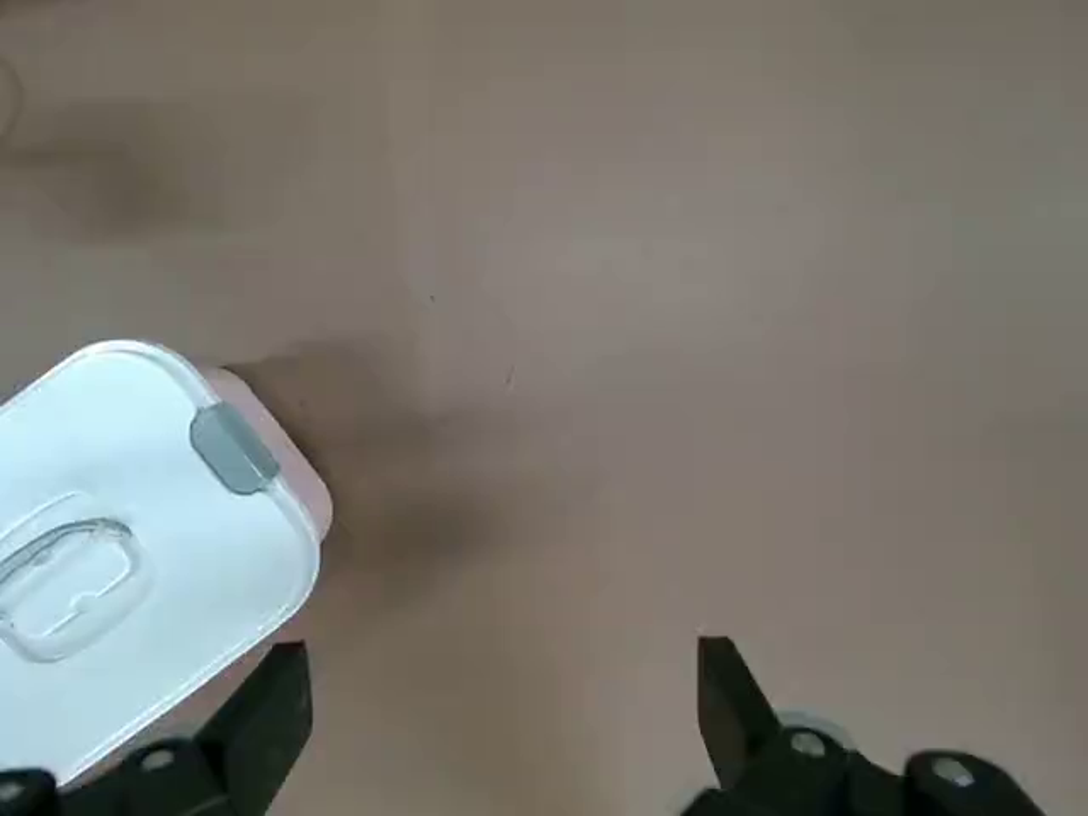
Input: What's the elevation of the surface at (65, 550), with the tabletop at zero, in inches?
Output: 5.6
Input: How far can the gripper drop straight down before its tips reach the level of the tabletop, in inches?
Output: 18.0
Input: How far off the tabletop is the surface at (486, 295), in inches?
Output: 0.0
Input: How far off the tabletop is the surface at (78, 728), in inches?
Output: 5.7
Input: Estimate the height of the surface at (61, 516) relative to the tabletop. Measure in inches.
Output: 5.7
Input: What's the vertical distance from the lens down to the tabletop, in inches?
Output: 23.9
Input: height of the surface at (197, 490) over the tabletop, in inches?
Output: 5.7
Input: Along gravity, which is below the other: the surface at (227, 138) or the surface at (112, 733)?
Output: surface at (227, 138)
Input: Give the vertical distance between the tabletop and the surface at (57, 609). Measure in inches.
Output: 5.6
